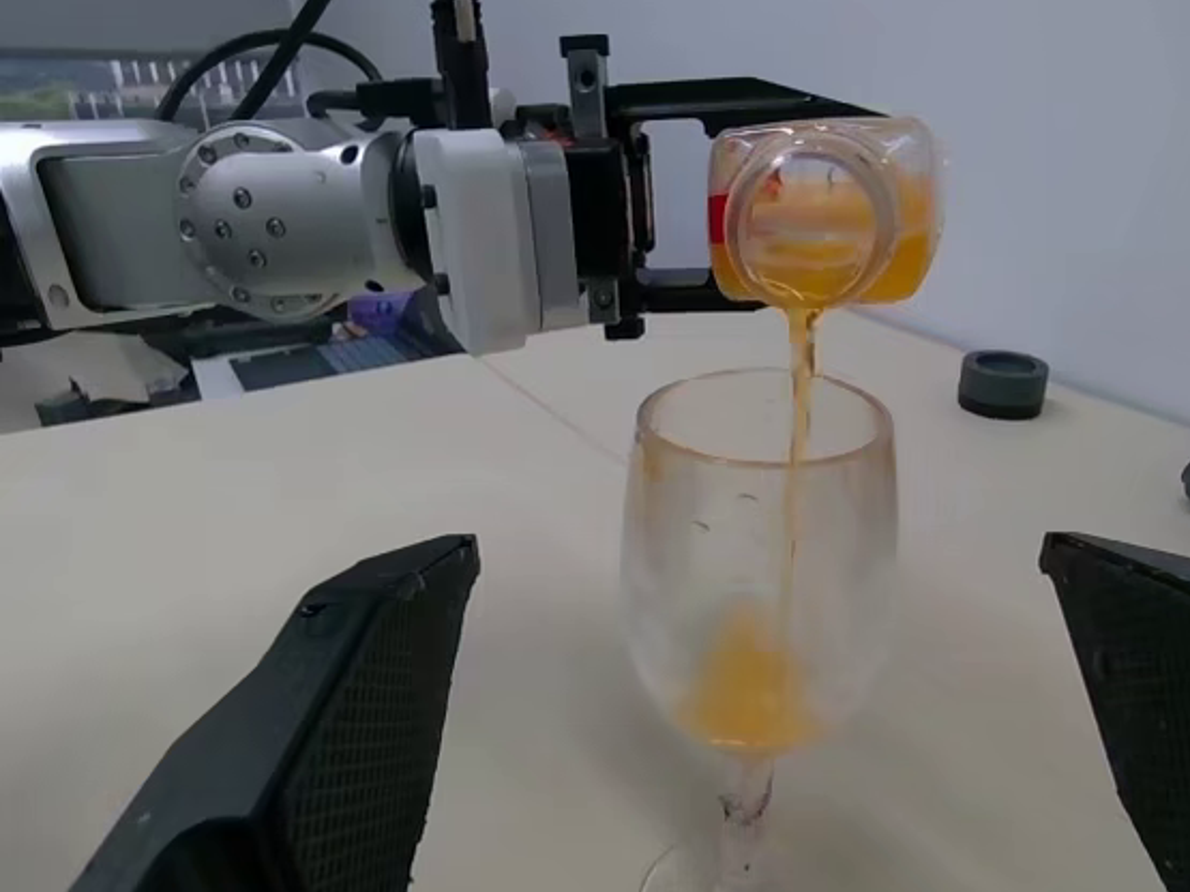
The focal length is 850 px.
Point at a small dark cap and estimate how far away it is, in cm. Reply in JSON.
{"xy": [1000, 382], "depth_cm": 57.7}
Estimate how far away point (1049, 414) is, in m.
0.605
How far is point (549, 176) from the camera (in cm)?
20.2
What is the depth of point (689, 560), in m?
0.190
